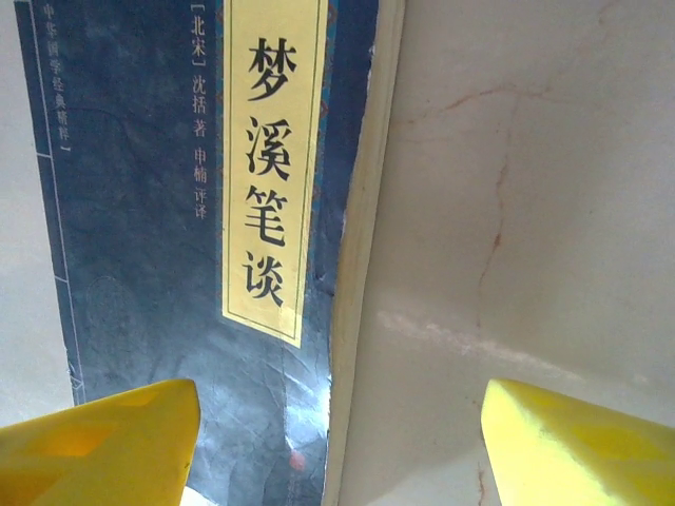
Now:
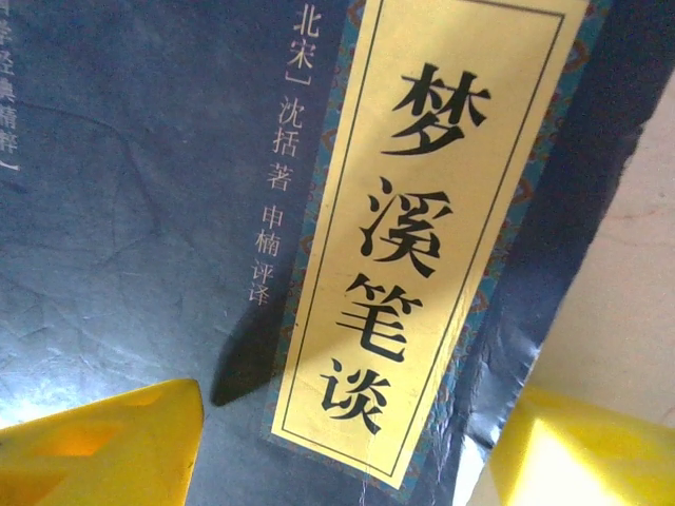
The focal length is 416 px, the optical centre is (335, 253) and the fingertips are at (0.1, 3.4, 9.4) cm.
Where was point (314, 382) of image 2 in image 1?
[239, 271]
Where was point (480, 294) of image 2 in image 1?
[315, 186]
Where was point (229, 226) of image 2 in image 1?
[178, 166]
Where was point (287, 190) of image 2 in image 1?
[204, 136]
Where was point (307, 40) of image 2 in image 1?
[199, 38]
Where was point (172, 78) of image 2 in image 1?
[138, 77]
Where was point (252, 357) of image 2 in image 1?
[203, 257]
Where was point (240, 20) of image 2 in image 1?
[165, 33]
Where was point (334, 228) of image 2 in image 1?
[233, 156]
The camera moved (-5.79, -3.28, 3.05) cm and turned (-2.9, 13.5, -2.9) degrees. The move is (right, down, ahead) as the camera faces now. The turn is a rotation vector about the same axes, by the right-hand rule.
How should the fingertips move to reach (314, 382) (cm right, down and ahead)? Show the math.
Same point in image 1: (239, 271)
Lens distortion: small
With the camera's turn undone = (239, 271) rotated by (2.9, -13.5, 2.9) degrees = (127, 243)
Disparity in x = 127 - 314 = -187 px
Pixels from centre = 127 - 335 = -208 px
Depth = (focal length · move right - pixels from centre · move ahead) / disparity = (416 · (-5.79) - (-208) · 3.05) / (-187) = (-2408.64 - (-634.4)) / (-187) = -1774.24 / (-187) = 9.5 cm
Right of the camera = (x - centre x) · depth / focal length = (314 - 335) · 9.5 / 416 = -0.5 cm
Down from the camera = (y - centre y) · depth / focal length = (382 - 253) · 9.5 / 416 = 2.9 cm
From the fingertips = (right, down, depth) - fingertips = (-0.5, 2.9, 9.5) - (0.1, 3.4, 9.4) = (-0.6, -0.5, 0.1) cm
Between the fingers? yes
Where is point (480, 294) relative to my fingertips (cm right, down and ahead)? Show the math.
Same point in image 1: (315, 186)
Lens distortion: small
With the camera's turn undone = (315, 186) rotated by (2.9, -13.5, 2.9) degrees = (217, 157)
Disparity in x = 217 - 480 = -263 px
Pixels from centre = 217 - 335 = -118 px
Depth = (focal length · move right - pixels from centre · move ahead) / disparity = (416 · (-5.79) - (-118) · 3.05) / (-263) = (-2408.64 - (-359.9)) / (-263) = -2048.74 / (-263) = 7.8 cm
Right of the camera = (x - centre x) · depth / focal length = (480 - 335) · 7.8 / 416 = 2.7 cm
Down from the camera = (y - centre y) · depth / focal length = (294 - 253) · 7.8 / 416 = 0.8 cm
From the fingertips = (right, down, depth) - fingertips = (2.7, 0.8, 7.8) - (0.1, 3.4, 9.4) = (2.6, -2.6, -1.6) cm
Between the fingers? no
